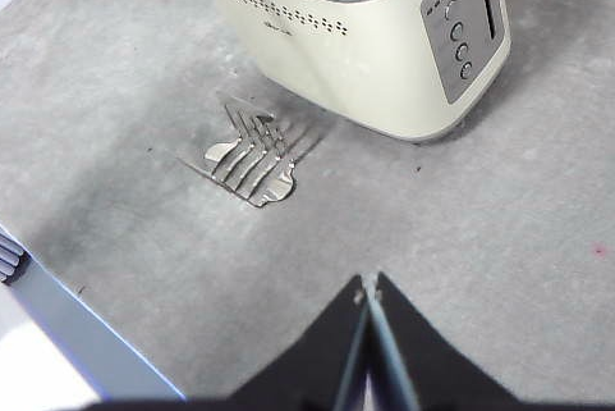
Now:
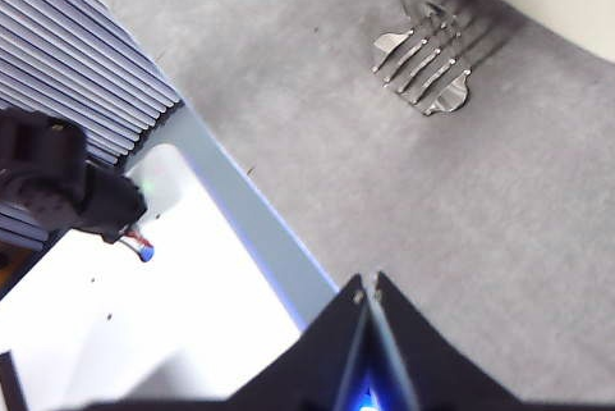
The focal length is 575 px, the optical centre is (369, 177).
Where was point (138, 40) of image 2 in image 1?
out of view
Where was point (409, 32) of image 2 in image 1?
[238, 140]
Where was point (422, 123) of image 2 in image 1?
[255, 214]
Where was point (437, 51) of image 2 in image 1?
[264, 152]
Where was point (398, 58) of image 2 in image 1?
[229, 162]
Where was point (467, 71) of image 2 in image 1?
[291, 164]
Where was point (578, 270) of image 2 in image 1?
hidden
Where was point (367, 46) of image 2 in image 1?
[200, 157]
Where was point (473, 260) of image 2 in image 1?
hidden
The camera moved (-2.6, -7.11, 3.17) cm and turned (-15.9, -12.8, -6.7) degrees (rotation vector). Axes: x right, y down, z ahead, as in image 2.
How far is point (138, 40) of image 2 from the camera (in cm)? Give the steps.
Match in image 1: out of view, so can't triangulate
Depth by eye ≈ 69.8 cm
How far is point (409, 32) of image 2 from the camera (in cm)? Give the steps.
Match in image 1: (238, 140)
Lens distortion: small
Without the rotation = (238, 140) rotated by (15.9, 12.8, 6.7) degrees = (380, -33)
Disparity in y = -33 - 32 = -65 px
Pixels from centre = -33 - 177 = -210 px
Depth = (focal length · move down - pixels from centre · move ahead) / disparity = (575 · (-7.11) - (-210) · 3.17) / (-65) = (-4088.25 - (-665.7)) / (-65) = -3422.55 / (-65) = 52.7 cm
